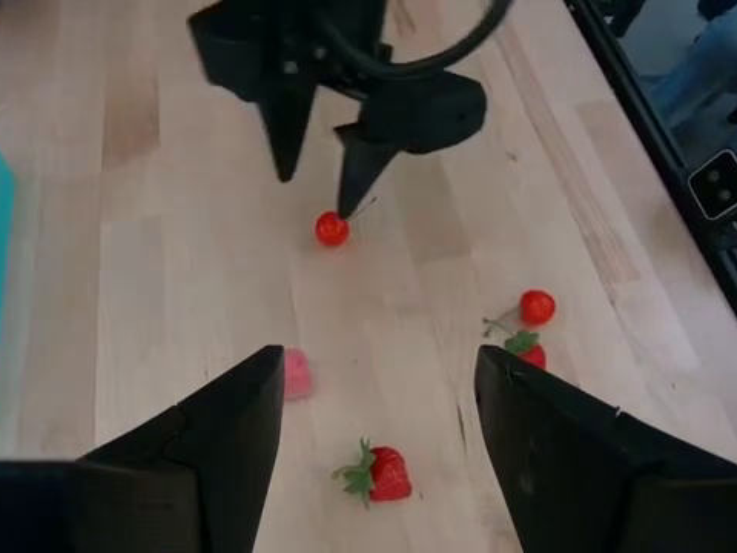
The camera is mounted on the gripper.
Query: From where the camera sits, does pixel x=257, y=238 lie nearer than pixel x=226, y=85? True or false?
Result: False.
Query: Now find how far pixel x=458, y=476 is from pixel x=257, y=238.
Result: Approx. 8.8 inches.
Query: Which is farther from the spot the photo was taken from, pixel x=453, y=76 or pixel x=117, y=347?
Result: Pixel x=117, y=347.
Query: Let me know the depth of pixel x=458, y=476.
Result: Approx. 12.6 inches.
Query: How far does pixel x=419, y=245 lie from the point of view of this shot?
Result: Approx. 15.5 inches.
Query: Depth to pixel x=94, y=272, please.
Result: Approx. 14.1 inches.
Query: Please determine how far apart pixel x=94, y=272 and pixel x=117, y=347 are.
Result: Approx. 2.5 inches.
